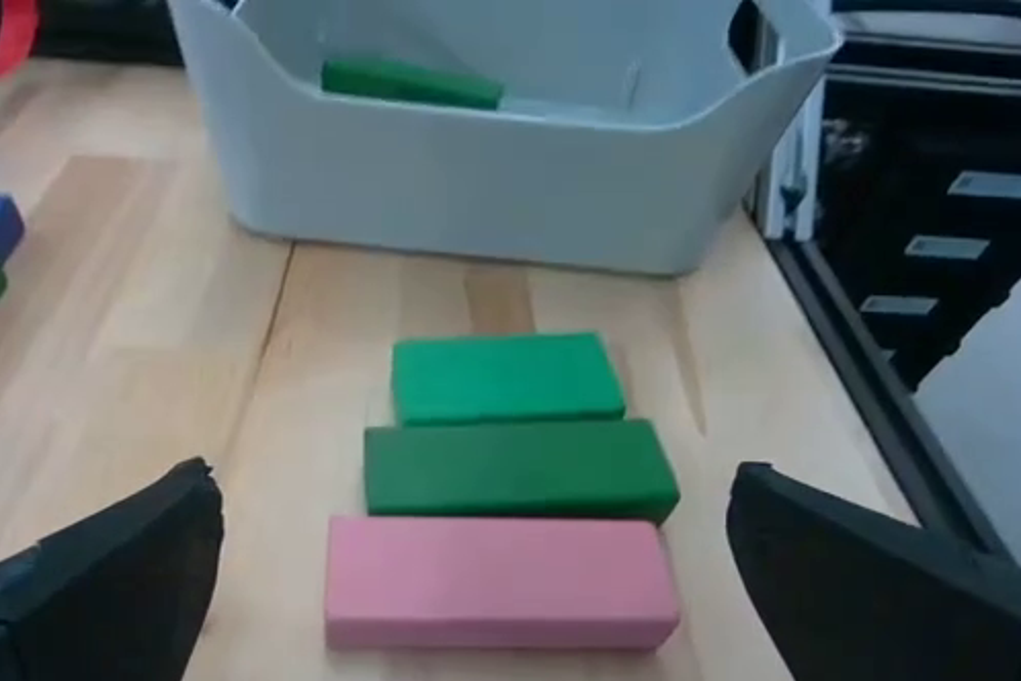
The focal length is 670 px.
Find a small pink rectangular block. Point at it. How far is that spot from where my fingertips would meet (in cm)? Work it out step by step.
Where the fingertips would meet: pixel (481, 491), depth ≈ 11.0 cm
Small pink rectangular block: pixel (476, 583), depth ≈ 14.1 cm
Forward = object depth − fingertip depth = 14.1 − 11.0 = 3.1 cm
Right of the fingertips ≈ 0.2 cm
Down from the fingertips ≈ 2.5 cm
Total distance = √(forward² + right² + down²) = √(3.1² + 0.2² + 2.5²) = 4.0 cm
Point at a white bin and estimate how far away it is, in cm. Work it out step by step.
Position in the image: (593, 175)
Opposite edges: (210, 137), (780, 137)
Span in the image = 780 − 210 = 570 px
Physical span ≈ 17.6 cm
Depth = focal length × physical span ÷ span in the image = 670 × 17.6 ÷ 570 = 20.7 cm
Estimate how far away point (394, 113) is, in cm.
19.2
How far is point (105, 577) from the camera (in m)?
0.072
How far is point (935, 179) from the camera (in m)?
0.347
